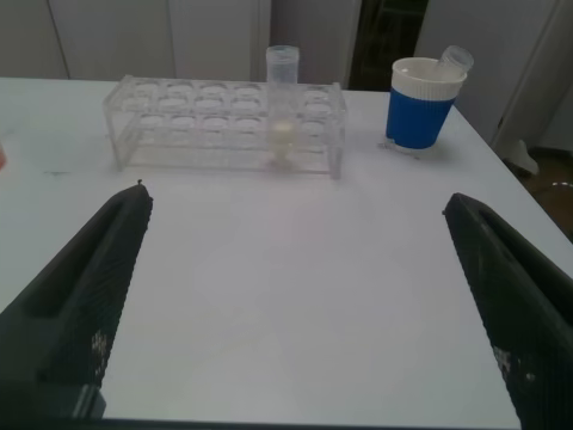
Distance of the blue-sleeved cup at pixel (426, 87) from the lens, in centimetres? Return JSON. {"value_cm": 39.8}
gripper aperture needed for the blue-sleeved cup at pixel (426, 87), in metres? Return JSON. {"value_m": 0.066}
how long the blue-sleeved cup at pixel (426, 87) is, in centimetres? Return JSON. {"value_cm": 10.3}
